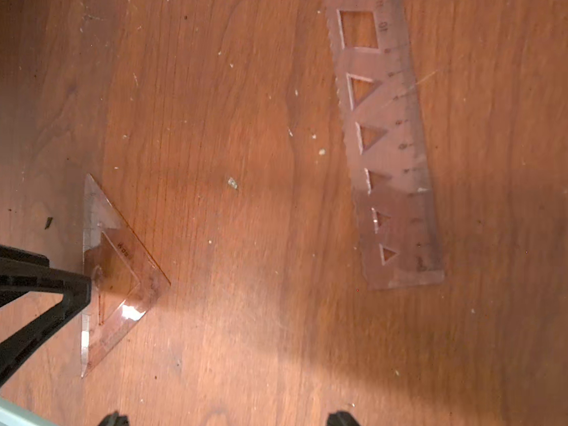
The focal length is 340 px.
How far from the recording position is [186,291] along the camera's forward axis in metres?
0.18

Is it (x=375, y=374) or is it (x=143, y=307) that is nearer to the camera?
(x=375, y=374)

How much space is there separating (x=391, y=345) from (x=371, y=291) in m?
0.02

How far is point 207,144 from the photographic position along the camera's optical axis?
0.18m

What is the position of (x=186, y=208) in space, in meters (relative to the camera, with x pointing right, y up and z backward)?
(-0.053, 0.002, -0.179)

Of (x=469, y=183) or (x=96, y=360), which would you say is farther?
(x=96, y=360)

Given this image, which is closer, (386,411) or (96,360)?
(386,411)

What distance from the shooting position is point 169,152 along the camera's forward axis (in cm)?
18.4

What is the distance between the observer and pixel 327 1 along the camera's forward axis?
171mm

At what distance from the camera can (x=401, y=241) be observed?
0.16 metres

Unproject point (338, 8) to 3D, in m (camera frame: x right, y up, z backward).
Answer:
(0.023, 0.086, -0.170)

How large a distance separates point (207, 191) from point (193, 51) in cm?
7.1

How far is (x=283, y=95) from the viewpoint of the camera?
17.2cm

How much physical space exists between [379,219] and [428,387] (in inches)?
2.74

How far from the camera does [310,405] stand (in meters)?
0.16

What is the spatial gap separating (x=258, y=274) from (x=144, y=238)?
0.07 metres

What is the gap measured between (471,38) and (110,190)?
18.8 cm

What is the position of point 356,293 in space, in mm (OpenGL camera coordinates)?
(32, -35, -159)

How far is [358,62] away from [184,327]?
5.82 inches

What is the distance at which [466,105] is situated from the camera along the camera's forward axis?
0.513 feet

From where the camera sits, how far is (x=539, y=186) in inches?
5.88
